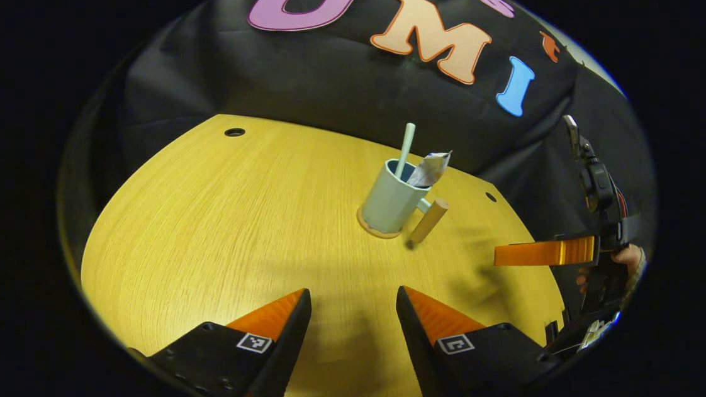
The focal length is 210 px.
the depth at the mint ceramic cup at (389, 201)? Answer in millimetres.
around 276 millimetres
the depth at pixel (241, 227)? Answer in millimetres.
around 236 millimetres
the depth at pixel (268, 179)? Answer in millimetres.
around 325 millimetres
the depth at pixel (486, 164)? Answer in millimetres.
around 669 millimetres
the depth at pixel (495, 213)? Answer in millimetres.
around 516 millimetres
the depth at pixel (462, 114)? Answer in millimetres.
around 533 millimetres
